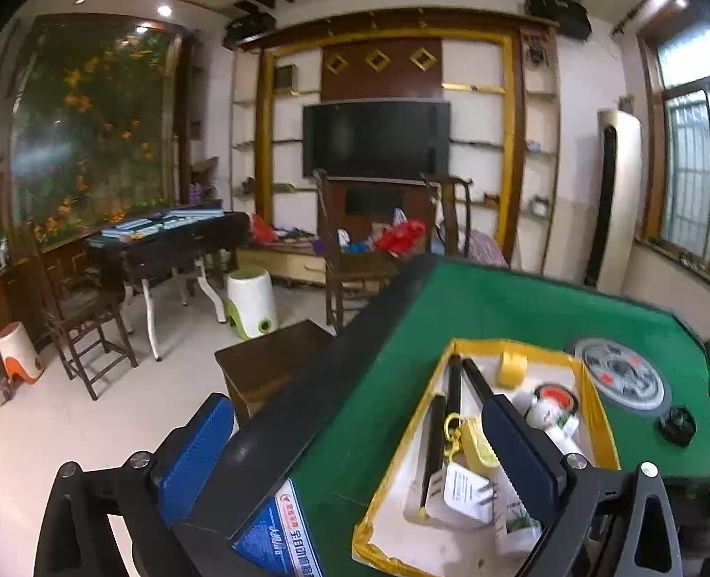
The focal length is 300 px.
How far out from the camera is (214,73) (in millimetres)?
2559

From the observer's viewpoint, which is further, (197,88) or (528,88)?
(197,88)

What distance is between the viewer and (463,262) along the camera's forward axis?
2.665 feet

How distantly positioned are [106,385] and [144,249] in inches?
32.12

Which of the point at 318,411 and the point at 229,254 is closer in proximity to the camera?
the point at 318,411

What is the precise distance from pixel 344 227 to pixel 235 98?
1859 millimetres

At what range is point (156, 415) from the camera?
3.583ft

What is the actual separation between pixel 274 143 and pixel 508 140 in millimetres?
2118

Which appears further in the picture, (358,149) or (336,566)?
(358,149)

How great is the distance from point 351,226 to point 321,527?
2588mm

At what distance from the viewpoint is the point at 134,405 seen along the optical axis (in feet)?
3.665

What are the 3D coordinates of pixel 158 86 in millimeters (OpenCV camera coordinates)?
(-2017, -2135, 2077)

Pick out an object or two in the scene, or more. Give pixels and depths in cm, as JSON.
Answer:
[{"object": "dark low stool", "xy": [269, 362], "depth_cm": 81.4}, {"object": "box", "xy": [406, 492], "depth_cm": 18.8}]

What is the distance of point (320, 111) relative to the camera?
7.467ft

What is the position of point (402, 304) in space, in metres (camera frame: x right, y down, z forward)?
(0.084, 0.028, 0.532)

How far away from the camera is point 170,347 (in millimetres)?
1616

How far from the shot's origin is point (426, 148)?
2.098m

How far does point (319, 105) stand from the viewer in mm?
2256
